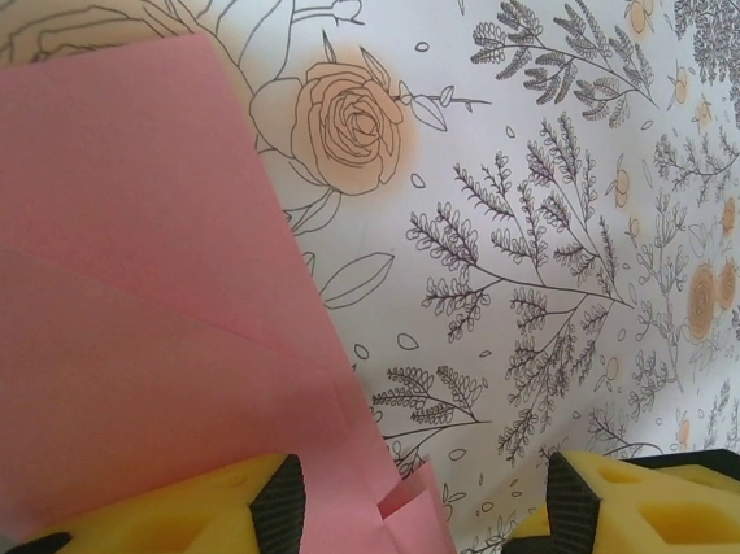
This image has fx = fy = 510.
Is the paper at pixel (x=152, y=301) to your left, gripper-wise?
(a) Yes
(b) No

a

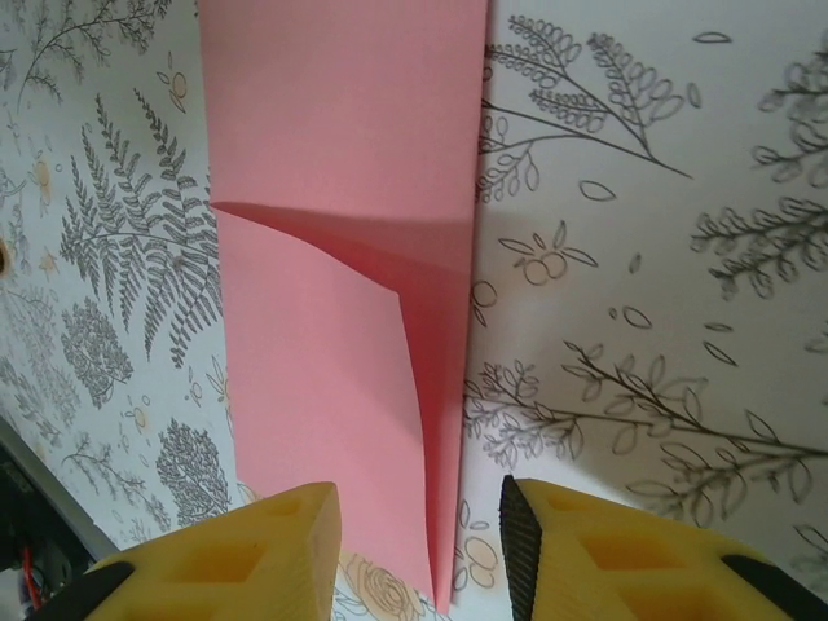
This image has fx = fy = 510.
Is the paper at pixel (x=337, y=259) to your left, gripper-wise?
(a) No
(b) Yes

b

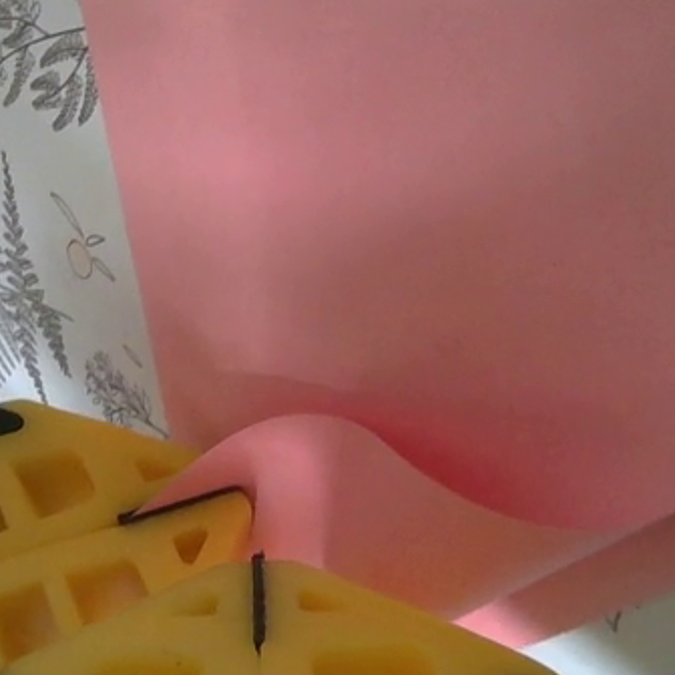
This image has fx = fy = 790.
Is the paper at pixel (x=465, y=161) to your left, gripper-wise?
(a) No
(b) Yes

a

